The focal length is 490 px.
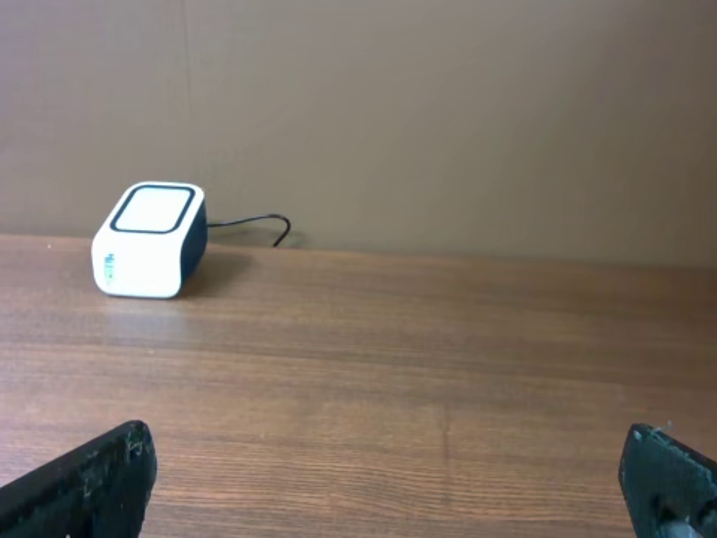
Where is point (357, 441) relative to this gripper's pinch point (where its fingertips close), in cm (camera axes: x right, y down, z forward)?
(-0.6, 8.6, 24.5)

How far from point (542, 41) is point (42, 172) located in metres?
0.620

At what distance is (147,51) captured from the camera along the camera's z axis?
21.88 inches

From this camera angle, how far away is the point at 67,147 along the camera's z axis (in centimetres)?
60.9

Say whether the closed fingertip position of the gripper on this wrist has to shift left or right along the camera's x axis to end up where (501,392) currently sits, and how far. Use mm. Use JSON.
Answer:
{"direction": "right", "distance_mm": 111}

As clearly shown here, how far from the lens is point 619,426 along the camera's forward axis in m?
0.356

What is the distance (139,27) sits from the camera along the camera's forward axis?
54.5 centimetres

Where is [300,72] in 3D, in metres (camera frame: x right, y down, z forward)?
(-0.064, -0.223, 0.554)

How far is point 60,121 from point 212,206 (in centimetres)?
19.8

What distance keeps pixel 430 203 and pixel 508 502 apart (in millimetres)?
388

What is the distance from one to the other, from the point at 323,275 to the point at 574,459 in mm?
333

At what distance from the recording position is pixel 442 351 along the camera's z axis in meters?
0.439

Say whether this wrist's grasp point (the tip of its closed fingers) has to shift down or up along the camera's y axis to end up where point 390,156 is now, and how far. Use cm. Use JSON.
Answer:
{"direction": "up", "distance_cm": 17.1}

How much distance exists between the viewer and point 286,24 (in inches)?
21.01

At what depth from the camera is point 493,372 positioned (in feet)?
1.354

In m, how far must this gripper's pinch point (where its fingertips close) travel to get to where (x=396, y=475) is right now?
0.241

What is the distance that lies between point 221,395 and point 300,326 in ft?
0.362

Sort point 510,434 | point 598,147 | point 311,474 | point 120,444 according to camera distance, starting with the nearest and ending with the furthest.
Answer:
point 120,444 → point 311,474 → point 510,434 → point 598,147

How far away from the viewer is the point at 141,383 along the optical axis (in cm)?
39.0

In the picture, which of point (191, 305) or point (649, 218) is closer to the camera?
point (191, 305)

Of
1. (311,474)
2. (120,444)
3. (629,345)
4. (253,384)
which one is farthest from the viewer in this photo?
(629,345)

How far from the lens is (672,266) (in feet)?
2.047

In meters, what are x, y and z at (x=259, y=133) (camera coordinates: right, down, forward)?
(-0.117, -0.162, 0.587)

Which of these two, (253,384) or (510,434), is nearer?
(510,434)

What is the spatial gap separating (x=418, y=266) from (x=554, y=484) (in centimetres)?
32.9

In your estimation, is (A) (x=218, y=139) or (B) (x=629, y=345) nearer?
(B) (x=629, y=345)

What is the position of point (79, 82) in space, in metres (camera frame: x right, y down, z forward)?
(-0.320, -0.215, 0.575)
